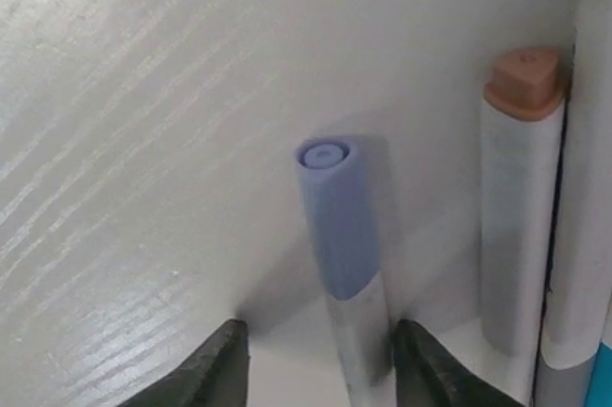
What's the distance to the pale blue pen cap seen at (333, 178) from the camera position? ~0.112 m.
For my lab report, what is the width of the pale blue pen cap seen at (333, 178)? ~0.013 m.
